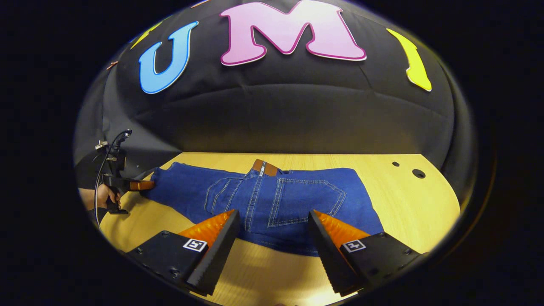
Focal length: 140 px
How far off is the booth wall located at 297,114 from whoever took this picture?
14.0 inches.

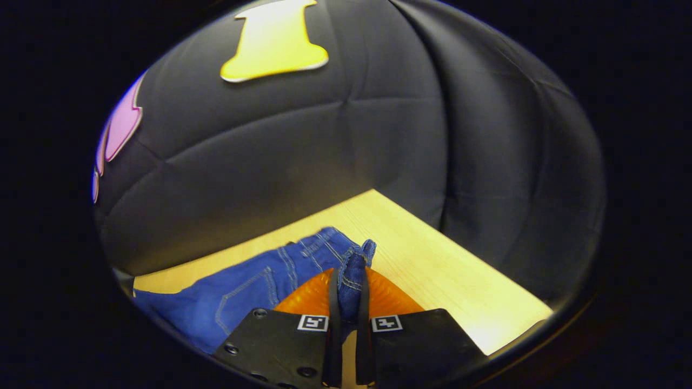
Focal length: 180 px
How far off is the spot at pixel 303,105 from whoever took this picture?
8.0 inches.

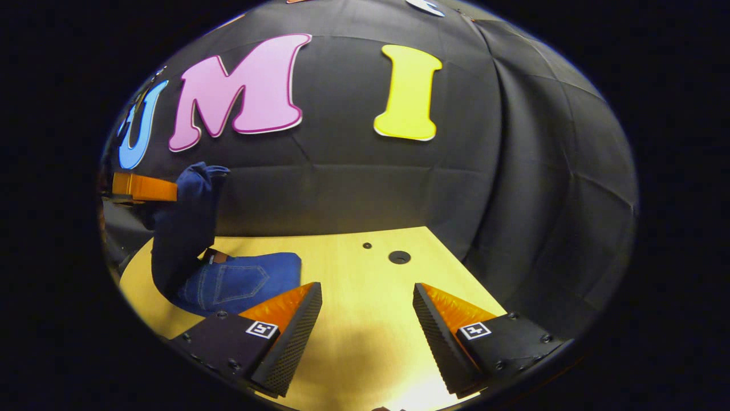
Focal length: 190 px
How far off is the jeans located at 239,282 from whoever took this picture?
10.8 inches.

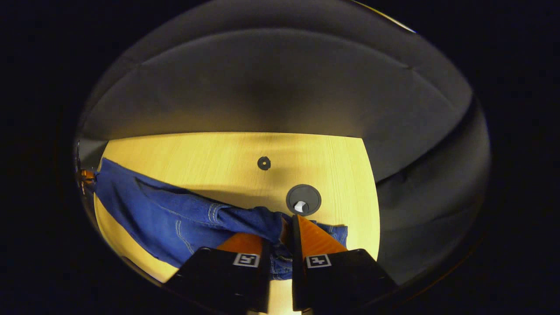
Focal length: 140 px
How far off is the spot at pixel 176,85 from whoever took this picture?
4.5 inches.

